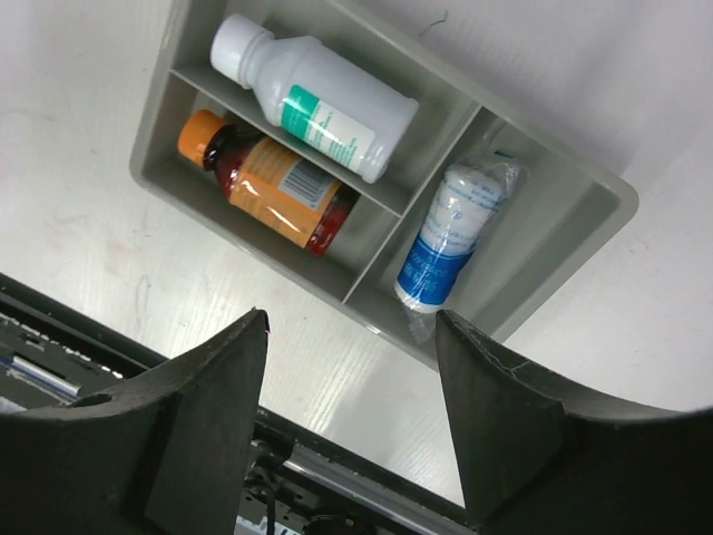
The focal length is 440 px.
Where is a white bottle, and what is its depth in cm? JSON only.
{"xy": [315, 95], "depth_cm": 19.6}
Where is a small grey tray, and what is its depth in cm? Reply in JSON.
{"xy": [573, 205], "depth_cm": 23.5}
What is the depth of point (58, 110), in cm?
28.2
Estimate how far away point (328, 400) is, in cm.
34.6
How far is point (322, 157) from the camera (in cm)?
22.4
